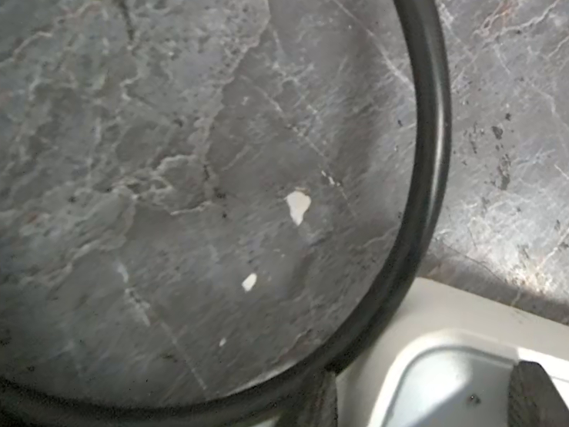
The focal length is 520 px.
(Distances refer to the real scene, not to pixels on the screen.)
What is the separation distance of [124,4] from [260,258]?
50 mm

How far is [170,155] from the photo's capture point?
0.103 m

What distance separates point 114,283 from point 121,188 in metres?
0.016

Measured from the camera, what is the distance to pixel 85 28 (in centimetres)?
9.6

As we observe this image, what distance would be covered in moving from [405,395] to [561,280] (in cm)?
5.1

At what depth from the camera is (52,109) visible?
10.0 cm

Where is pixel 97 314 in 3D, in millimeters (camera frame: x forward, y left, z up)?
(110, 31, -15)

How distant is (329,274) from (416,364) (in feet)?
0.086

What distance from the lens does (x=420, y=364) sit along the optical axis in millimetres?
93

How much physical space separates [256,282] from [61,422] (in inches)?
1.47

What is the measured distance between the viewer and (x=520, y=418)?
0.086 metres

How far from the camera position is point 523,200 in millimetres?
110

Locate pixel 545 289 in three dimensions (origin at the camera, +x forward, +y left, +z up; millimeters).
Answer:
(116, -61, -17)

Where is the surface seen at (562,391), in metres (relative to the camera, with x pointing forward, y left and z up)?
(0.097, -0.053, -0.032)

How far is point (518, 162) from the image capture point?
0.351 feet

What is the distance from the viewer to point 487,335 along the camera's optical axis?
0.094 metres

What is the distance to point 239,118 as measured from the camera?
0.102m
